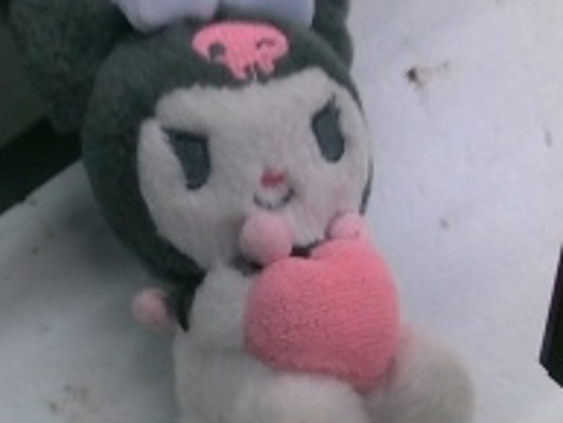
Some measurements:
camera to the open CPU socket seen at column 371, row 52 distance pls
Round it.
I don't see the open CPU socket anywhere in the frame.

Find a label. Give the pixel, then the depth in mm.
I don't see the label anywhere in the frame.

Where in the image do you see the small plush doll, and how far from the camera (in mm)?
column 246, row 252, 117 millimeters

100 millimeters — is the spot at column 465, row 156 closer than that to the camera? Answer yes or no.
No.

